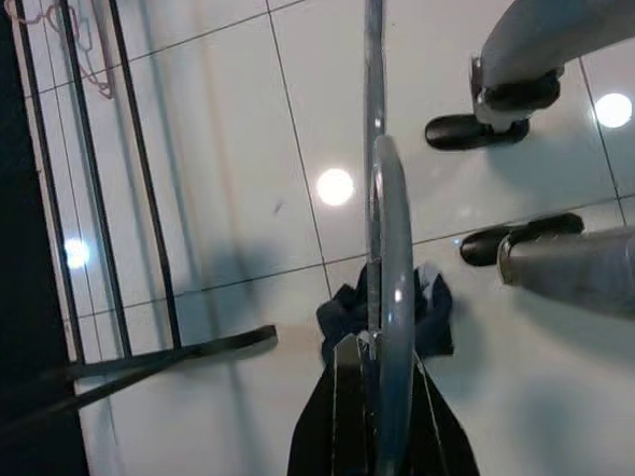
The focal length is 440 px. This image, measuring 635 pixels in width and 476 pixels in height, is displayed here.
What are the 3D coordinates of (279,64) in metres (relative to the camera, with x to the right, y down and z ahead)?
(-0.079, -0.364, 0.915)

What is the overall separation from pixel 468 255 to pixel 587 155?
0.271m

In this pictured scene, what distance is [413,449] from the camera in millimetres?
73

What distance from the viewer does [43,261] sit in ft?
3.237

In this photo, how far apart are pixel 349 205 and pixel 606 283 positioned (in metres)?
0.549

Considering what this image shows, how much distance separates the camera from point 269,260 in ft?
2.960

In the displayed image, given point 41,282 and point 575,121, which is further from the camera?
point 41,282

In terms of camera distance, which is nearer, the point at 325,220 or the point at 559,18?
the point at 559,18

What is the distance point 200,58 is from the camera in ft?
3.111

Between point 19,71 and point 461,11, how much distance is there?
0.977 meters

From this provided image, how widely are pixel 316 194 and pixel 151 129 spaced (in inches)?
15.74

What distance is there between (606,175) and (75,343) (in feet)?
3.629

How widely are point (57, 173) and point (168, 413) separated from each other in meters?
0.586

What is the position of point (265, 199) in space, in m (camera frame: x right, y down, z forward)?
(-0.107, -0.079, 0.911)

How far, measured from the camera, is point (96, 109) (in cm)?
98.8

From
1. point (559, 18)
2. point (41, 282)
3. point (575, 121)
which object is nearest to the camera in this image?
point (559, 18)

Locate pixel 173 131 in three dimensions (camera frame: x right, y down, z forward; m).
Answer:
(-0.311, -0.230, 0.953)

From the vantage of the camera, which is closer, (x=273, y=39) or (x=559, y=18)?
(x=559, y=18)

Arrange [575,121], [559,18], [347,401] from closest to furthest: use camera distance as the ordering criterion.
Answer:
1. [347,401]
2. [559,18]
3. [575,121]

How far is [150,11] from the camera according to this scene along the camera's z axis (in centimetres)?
97.6

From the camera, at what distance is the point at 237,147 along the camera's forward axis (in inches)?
36.46

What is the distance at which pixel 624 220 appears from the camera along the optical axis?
728mm

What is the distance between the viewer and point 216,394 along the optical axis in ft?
2.978
